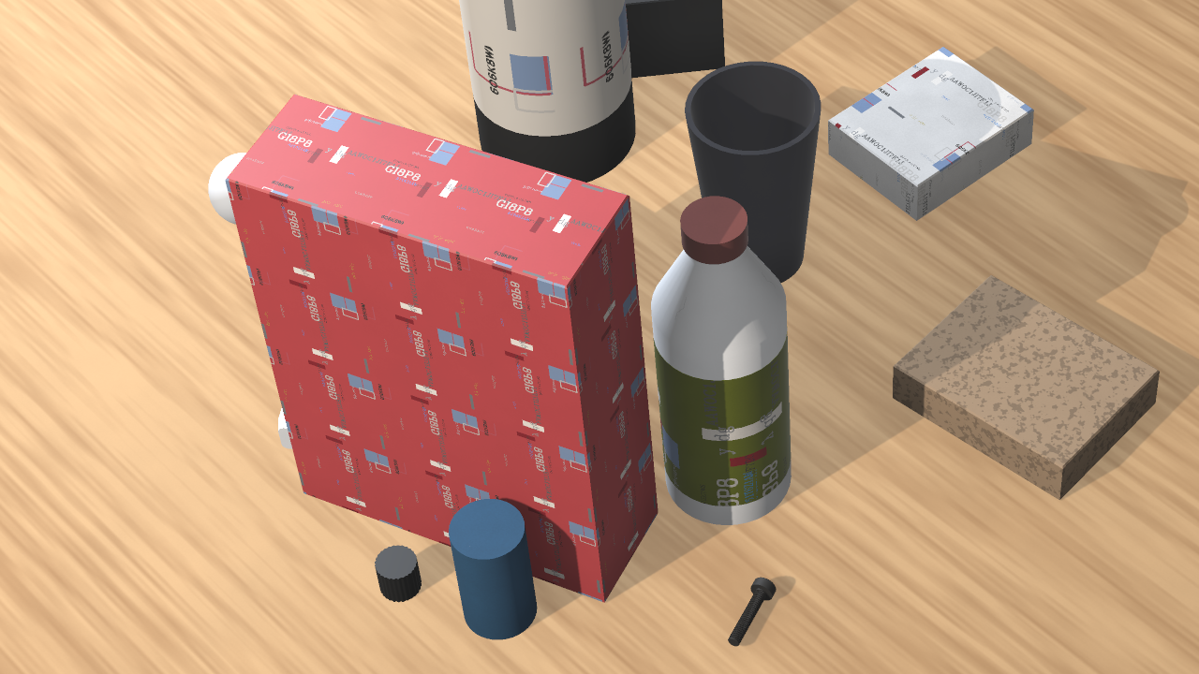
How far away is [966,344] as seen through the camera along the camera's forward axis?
4.332 ft

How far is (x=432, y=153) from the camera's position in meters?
1.156

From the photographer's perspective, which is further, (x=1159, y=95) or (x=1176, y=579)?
(x=1159, y=95)

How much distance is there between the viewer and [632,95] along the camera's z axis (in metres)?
1.458

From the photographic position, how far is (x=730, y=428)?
4.045 ft

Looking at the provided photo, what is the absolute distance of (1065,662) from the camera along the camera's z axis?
1221mm

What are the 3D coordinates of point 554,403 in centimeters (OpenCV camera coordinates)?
(-2.0, 2.9, 116.1)

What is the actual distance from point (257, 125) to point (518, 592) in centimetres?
39.4

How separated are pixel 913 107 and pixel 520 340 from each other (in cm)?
38.2

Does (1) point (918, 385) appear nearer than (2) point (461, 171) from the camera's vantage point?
No

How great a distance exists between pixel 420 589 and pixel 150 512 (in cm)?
14.9

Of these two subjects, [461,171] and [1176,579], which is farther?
[1176,579]

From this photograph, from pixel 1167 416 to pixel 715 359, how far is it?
260 millimetres

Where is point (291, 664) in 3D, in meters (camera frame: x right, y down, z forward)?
(-0.146, 0.155, 1.252)

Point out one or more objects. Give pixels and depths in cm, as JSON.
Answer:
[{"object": "bolt", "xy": [760, 594], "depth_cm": 124.9}, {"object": "cap", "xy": [398, 573], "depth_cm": 126.0}]

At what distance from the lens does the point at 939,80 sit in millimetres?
1447

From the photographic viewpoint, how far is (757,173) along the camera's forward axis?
51.80 inches

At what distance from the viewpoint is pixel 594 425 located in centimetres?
117.5
